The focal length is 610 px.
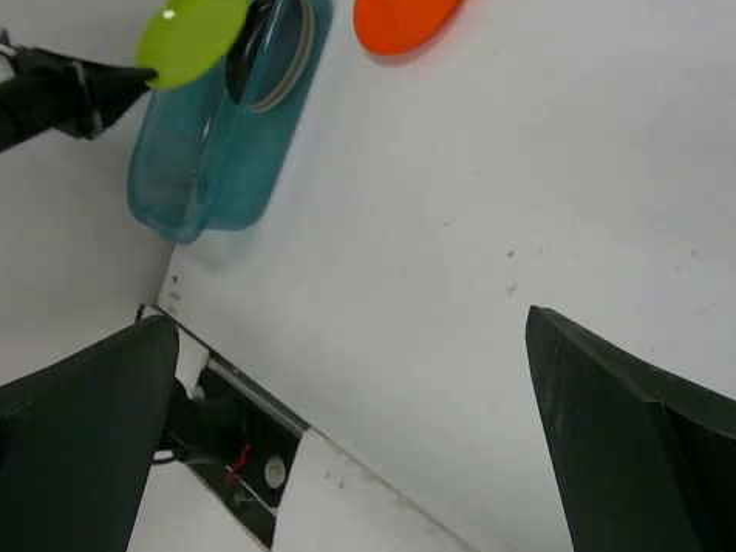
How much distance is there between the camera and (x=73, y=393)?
0.10 meters

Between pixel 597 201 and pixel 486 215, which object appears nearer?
pixel 597 201

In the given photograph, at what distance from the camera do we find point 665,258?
37.2 cm

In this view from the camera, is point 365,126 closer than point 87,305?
Yes

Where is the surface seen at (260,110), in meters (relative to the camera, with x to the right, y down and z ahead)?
(-0.117, -0.181, 0.659)

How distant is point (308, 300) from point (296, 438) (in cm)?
13.2

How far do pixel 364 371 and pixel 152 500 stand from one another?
38.8 cm

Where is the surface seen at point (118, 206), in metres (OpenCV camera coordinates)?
(-0.334, -0.093, 0.813)

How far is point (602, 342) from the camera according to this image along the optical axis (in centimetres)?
11.7

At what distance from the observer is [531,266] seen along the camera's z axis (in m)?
0.44

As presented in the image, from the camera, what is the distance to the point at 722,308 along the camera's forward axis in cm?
34.4

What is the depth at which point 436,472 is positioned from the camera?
466 mm

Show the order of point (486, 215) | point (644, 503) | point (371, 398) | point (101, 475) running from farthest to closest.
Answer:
point (371, 398) → point (486, 215) → point (101, 475) → point (644, 503)

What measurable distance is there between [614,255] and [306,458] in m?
0.33

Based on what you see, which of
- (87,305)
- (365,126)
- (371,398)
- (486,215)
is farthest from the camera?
(87,305)

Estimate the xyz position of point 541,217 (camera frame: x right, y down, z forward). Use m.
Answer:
(0.125, -0.043, 0.438)

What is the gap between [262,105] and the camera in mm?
662

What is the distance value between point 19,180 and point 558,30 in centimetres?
63.6

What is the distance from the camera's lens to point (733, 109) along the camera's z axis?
35.7 cm

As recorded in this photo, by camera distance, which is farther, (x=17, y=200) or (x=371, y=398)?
(x=17, y=200)

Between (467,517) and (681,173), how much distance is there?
273mm

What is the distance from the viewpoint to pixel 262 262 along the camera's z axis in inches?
26.91

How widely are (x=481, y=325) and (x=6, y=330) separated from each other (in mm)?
616
